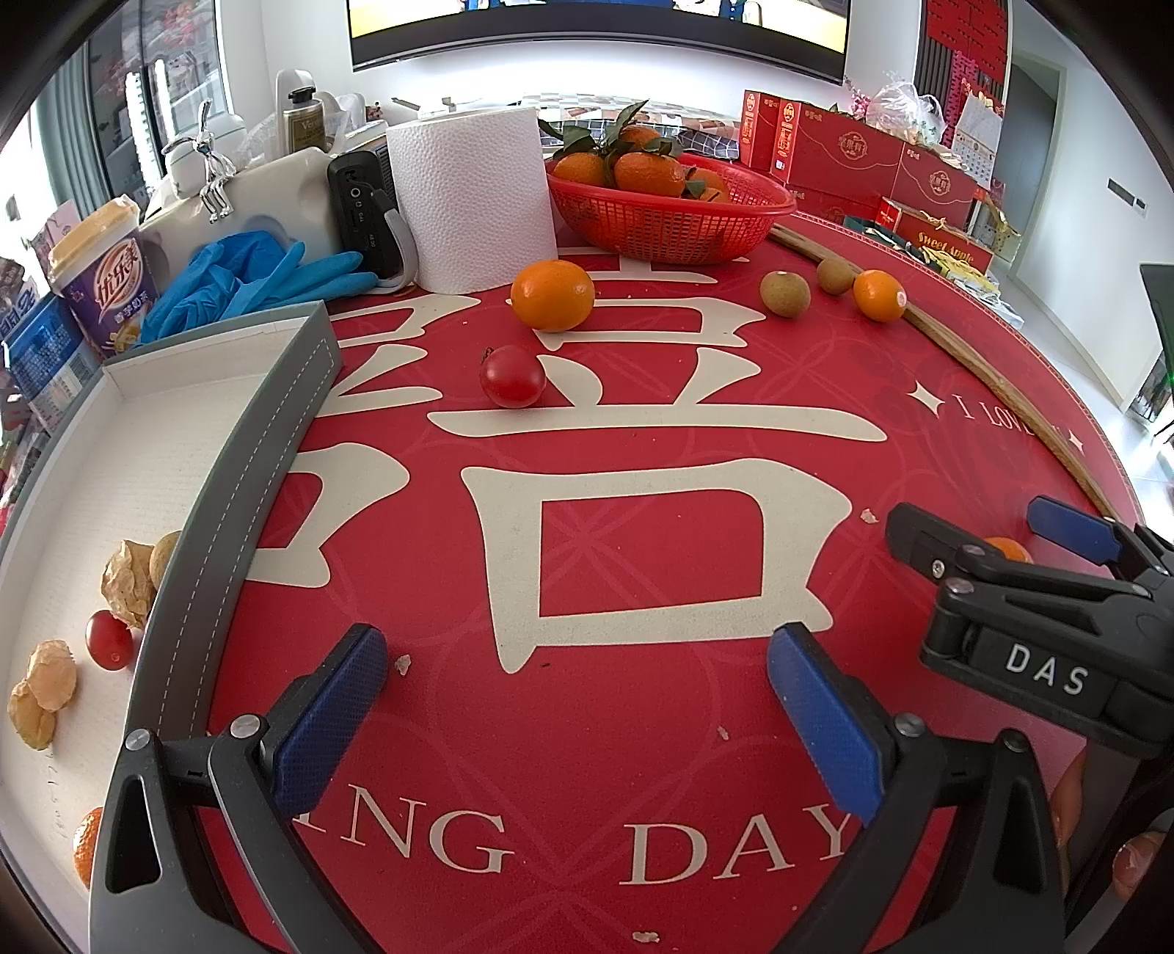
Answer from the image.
### To bring the red cherry tomato at (513, 376) to the grey-edged tray at (243, 470), should the robot move it toward the left or the right side of the image?
Left

### quick depth q: does the paper roll need to go farther from the cam or closer to the cam to get to the grey-edged tray at (243, 470)?
Closer

### From this view, does the red cherry tomato at (513, 376) appear wider than 4 centimetres? Answer yes or no.
No

### Horizontally in the photo, is the path from the grey-edged tray at (243, 470) to the paper roll to the right or to the left?
Right

